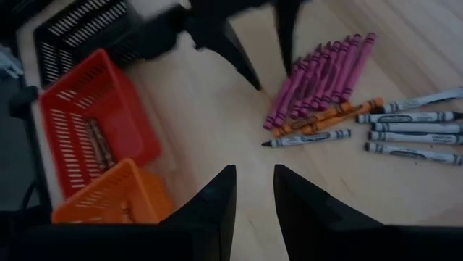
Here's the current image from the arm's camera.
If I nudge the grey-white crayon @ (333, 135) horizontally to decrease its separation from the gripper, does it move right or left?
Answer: left
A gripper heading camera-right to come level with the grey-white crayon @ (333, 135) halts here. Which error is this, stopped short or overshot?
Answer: stopped short
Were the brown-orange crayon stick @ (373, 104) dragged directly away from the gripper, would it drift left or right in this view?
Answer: right
